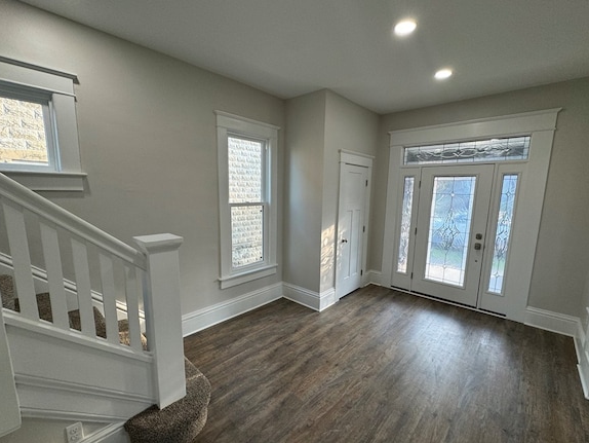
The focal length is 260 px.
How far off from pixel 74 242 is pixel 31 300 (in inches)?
12.3

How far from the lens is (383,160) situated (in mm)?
4162

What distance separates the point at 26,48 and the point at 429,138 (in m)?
4.20

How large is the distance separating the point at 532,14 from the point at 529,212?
83.6 inches

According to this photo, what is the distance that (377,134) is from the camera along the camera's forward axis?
13.6 feet

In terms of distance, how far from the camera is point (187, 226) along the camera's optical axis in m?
2.72

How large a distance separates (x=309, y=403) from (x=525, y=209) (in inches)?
128

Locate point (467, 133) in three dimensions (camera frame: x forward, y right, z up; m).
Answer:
(3.37, 2.25, 1.14)

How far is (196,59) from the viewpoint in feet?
8.30

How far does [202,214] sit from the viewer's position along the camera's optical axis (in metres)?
2.83

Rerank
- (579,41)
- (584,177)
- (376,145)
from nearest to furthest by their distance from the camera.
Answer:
1. (579,41)
2. (584,177)
3. (376,145)

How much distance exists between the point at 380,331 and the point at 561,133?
295 cm

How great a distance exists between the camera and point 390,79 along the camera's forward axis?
9.42 feet

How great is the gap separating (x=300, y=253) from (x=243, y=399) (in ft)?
6.29

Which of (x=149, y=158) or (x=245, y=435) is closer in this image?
(x=245, y=435)

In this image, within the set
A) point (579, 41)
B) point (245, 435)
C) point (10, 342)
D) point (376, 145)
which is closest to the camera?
point (10, 342)

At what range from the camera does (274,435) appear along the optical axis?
5.33 ft

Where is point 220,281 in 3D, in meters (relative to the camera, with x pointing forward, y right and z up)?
(3.02, -0.88, -0.71)

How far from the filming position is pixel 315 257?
3356 millimetres

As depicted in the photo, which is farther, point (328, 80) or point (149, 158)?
point (328, 80)

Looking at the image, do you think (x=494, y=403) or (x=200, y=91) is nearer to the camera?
(x=494, y=403)

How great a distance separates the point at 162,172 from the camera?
250 centimetres

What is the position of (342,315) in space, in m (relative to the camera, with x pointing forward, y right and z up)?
(3.27, 0.62, -1.21)
